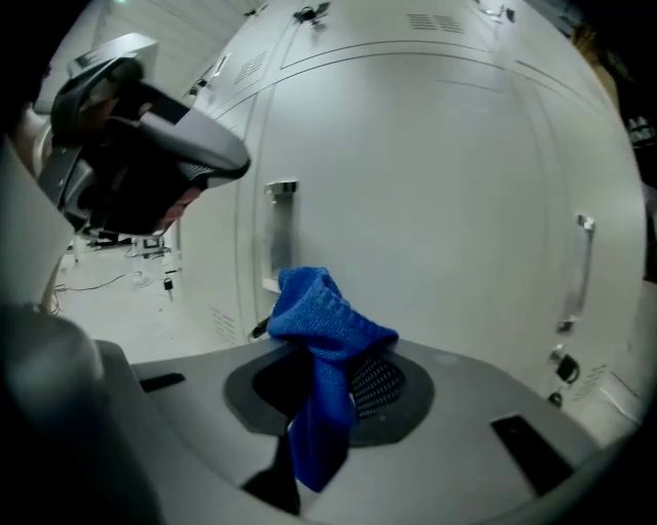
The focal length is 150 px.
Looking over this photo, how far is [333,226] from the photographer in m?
0.122

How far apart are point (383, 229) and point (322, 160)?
0.077 meters

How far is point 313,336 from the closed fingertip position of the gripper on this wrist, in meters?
0.034

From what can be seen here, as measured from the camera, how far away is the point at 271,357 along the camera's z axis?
0.063m

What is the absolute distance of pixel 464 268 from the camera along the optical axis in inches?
3.53

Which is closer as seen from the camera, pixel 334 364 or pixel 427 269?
pixel 334 364

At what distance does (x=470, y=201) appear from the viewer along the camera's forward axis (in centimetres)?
8.3

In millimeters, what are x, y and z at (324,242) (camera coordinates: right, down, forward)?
(-4, -13, 126)

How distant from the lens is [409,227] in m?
0.102

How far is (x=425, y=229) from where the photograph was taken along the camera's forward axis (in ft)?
0.320

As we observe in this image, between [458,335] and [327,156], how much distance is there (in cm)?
18.0

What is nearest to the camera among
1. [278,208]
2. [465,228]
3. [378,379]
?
[378,379]

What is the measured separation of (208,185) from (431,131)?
0.593 ft

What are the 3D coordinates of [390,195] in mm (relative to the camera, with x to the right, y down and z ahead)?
(44, -46, 104)

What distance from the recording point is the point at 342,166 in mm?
113

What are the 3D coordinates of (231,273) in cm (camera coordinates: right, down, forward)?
(-12.4, 1.9, 17.6)

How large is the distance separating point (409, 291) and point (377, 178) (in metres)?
0.087

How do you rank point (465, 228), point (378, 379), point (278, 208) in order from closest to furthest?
point (378, 379), point (465, 228), point (278, 208)

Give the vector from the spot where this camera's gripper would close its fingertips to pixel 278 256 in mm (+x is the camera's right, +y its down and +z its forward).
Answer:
(-42, -54, 38)

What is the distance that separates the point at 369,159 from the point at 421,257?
8.3 cm

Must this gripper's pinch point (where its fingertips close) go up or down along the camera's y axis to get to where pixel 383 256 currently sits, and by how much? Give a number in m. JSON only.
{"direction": "up", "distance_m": 0.054}

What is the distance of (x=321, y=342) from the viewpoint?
76 mm

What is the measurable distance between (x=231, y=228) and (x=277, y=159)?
9.6 cm

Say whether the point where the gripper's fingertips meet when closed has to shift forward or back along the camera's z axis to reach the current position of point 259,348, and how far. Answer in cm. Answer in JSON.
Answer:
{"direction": "back", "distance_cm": 3.7}

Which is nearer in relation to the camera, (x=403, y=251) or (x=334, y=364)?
(x=334, y=364)

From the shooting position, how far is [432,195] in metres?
0.093

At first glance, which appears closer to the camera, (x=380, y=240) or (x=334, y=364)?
(x=334, y=364)
